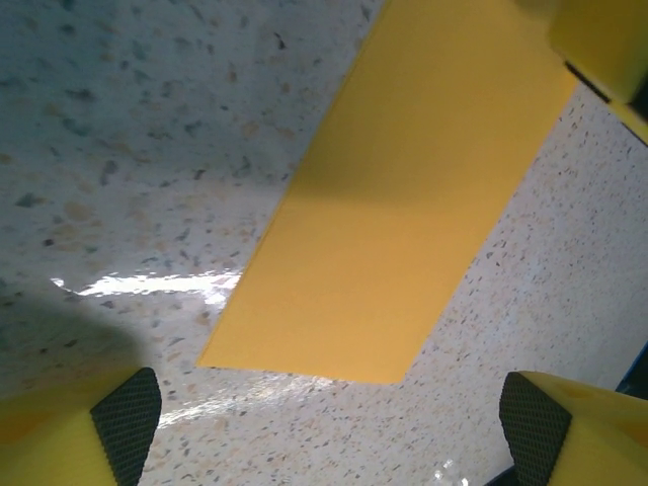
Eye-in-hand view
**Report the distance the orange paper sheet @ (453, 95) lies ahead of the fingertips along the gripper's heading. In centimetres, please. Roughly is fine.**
6 centimetres

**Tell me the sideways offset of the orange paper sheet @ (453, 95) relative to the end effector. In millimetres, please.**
Right: 36 millimetres

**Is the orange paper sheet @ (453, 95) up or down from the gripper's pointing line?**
Up

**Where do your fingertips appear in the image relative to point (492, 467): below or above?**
Above

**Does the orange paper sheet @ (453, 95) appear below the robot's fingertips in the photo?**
No

